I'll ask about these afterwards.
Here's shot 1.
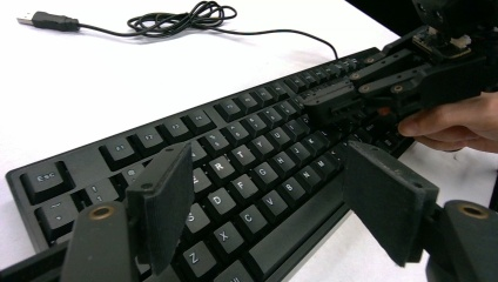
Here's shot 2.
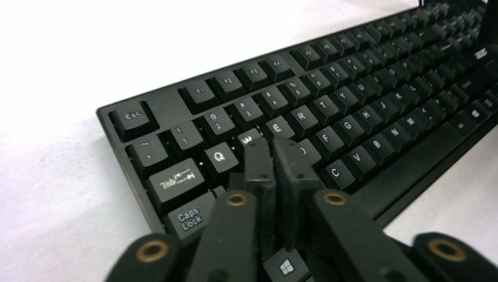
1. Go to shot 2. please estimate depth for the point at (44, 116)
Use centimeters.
14.0 centimetres
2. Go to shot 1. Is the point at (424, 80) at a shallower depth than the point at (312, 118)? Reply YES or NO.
YES
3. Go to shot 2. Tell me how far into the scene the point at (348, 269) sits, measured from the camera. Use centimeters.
5.0 centimetres
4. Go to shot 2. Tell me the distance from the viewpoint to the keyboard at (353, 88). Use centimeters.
17.4 centimetres
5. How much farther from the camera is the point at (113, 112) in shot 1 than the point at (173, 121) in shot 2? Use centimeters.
5.9 centimetres
